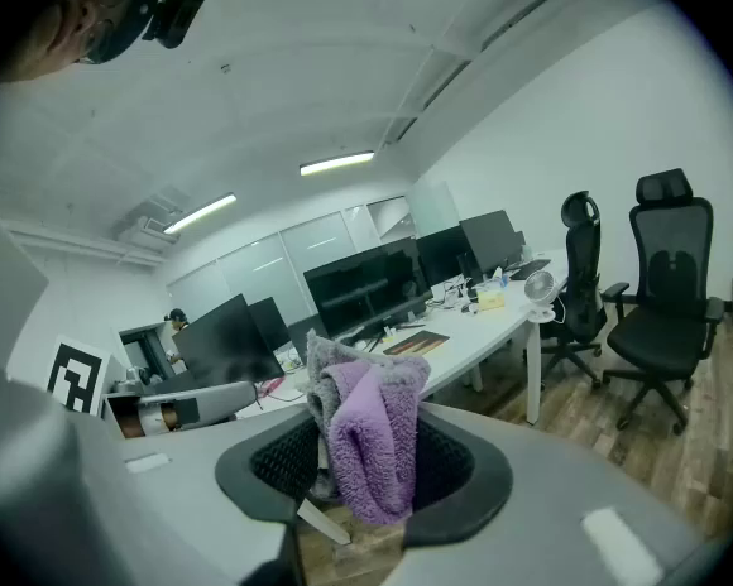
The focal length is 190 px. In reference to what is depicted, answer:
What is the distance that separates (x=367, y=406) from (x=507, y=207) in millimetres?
3224

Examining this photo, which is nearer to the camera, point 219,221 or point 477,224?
point 477,224

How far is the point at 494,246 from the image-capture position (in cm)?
122.1

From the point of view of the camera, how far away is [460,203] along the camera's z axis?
3.00 m

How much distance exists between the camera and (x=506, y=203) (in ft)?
7.41

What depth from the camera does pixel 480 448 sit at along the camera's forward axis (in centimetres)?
4.9

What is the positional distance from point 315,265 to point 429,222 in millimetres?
2421

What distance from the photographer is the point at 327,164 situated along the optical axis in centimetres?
276.5

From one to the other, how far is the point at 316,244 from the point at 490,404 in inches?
135.88

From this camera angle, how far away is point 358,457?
0.07m

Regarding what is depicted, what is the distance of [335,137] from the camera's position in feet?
10.04

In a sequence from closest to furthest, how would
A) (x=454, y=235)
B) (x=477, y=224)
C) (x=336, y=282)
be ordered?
(x=336, y=282) → (x=477, y=224) → (x=454, y=235)

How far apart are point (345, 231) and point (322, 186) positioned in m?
1.02

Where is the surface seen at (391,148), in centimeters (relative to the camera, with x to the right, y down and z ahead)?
(56.7, -329.2, 379.5)

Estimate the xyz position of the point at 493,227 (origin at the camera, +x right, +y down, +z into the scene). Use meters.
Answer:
(0.948, -0.497, 1.258)

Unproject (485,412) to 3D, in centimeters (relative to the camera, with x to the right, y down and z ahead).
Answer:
(82.2, 80.1, 104.2)

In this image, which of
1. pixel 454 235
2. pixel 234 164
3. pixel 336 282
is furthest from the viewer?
pixel 234 164

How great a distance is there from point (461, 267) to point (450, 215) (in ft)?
7.92

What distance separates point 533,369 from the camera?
0.74 meters

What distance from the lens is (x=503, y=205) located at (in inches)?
90.75

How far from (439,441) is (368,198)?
4.16m

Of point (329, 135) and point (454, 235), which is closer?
point (454, 235)

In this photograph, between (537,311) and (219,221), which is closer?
(537,311)
